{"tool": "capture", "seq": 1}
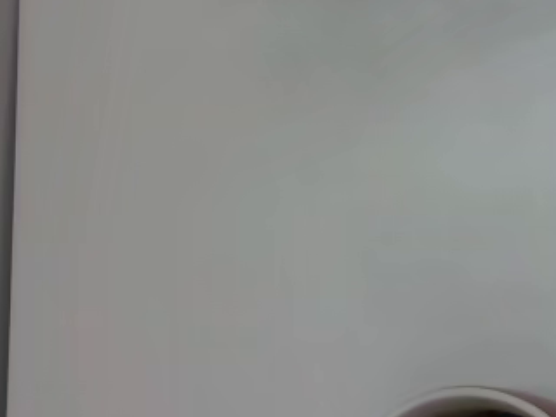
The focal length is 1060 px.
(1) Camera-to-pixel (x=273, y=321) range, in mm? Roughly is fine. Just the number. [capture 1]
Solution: 455
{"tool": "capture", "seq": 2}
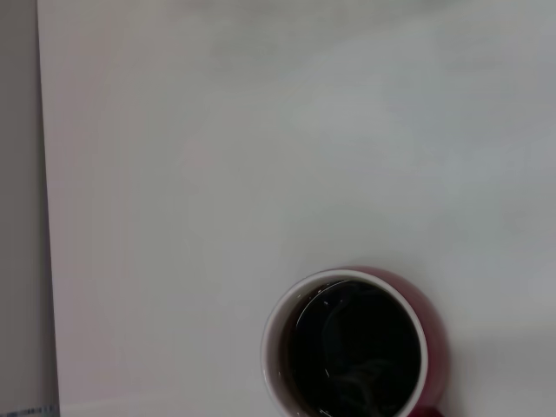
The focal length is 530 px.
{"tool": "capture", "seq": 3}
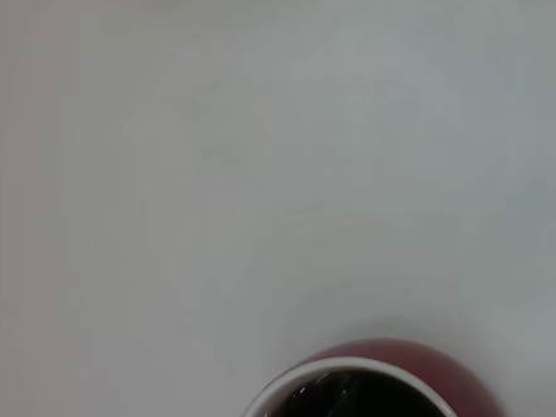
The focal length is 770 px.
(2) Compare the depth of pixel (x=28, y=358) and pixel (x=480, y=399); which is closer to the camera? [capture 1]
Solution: pixel (x=480, y=399)
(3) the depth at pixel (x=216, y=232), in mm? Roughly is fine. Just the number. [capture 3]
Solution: 340
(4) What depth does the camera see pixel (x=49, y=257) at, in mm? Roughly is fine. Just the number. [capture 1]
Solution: 531
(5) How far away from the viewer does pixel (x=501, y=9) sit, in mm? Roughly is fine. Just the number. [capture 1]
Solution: 458
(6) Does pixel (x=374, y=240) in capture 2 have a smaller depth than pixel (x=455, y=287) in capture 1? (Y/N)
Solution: Y
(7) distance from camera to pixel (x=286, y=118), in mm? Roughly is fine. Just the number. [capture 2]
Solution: 371
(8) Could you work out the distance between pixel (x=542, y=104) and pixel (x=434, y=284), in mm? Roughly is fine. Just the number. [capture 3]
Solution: 80
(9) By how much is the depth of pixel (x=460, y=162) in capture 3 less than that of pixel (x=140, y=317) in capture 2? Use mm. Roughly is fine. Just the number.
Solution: 72
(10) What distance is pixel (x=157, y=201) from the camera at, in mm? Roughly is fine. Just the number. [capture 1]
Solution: 510
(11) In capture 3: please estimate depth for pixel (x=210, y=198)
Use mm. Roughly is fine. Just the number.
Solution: 344
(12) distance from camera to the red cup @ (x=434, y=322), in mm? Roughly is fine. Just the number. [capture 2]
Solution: 308
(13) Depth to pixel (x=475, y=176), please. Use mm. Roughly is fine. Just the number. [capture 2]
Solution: 316
